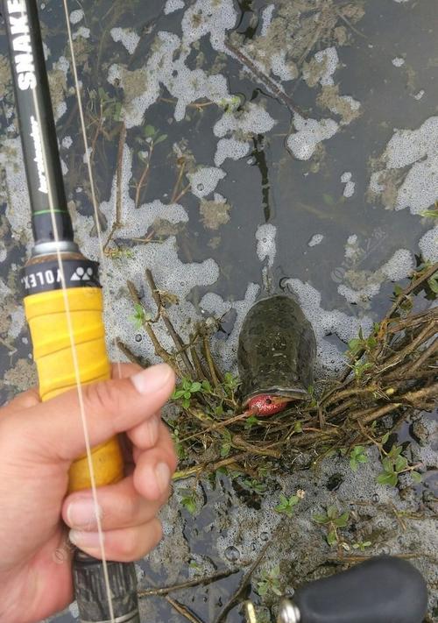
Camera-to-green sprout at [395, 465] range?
0.644 meters
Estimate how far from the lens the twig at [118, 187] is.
0.716 meters
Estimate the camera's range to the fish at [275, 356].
0.605 meters
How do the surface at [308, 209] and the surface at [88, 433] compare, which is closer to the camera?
the surface at [88, 433]
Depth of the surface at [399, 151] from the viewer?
0.677 meters
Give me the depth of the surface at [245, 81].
0.700 meters
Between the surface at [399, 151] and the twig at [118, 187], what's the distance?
0.256 meters
